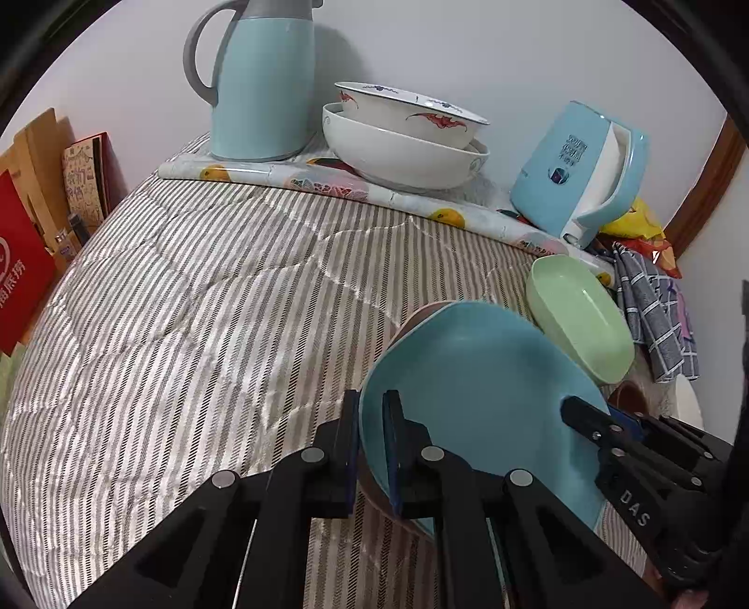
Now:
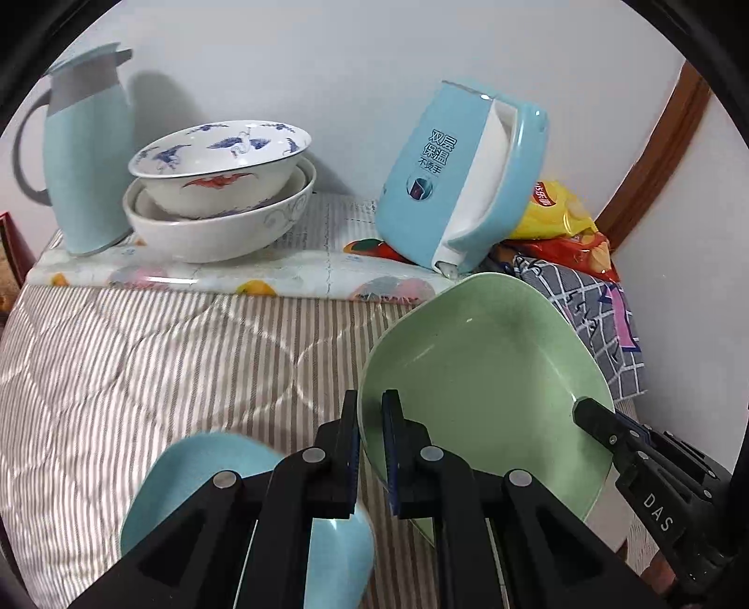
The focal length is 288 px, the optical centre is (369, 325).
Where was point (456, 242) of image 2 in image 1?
[582, 220]
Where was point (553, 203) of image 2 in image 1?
[634, 210]
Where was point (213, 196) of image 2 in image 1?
[431, 133]
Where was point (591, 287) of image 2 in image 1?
[664, 277]
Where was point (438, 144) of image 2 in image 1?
[574, 146]
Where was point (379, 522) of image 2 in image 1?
hidden
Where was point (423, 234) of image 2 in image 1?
[558, 210]
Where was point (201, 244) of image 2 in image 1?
[420, 164]
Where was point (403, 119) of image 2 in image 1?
[532, 124]
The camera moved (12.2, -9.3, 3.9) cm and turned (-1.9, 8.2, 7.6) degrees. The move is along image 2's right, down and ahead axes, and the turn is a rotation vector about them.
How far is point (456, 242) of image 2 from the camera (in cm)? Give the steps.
Same point in image 1: (582, 220)
Lens distortion: too large to triangulate
Depth ~ 24.4 cm
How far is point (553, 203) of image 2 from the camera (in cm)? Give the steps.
Same point in image 1: (634, 210)
Lens distortion: too large to triangulate
Depth ~ 32.1 cm
